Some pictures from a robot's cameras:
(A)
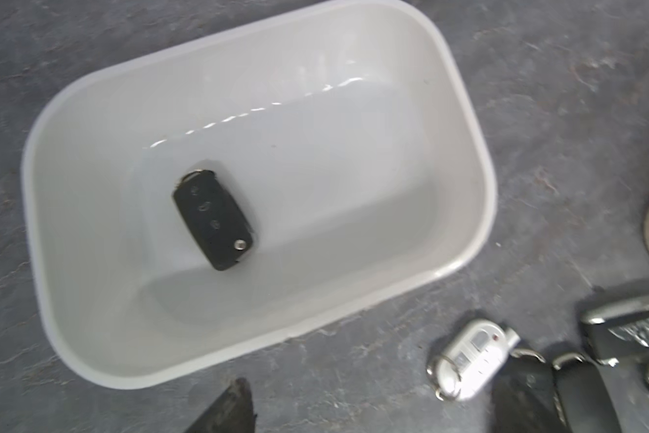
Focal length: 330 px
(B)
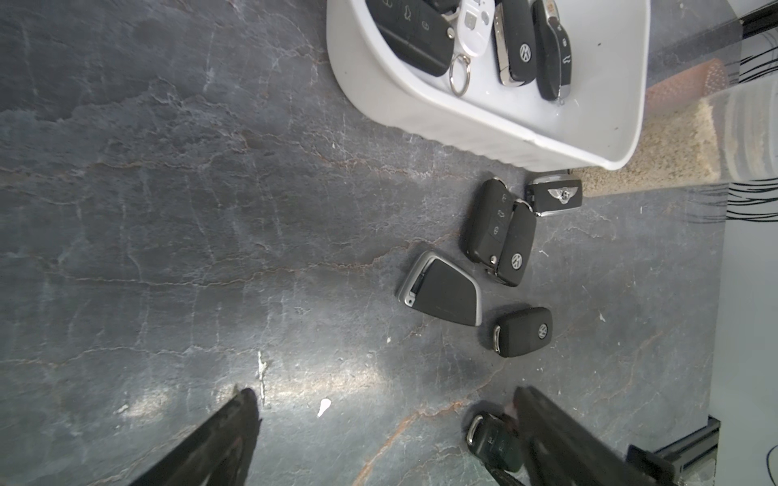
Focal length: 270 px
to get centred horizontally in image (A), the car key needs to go right.
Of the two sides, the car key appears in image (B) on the right.
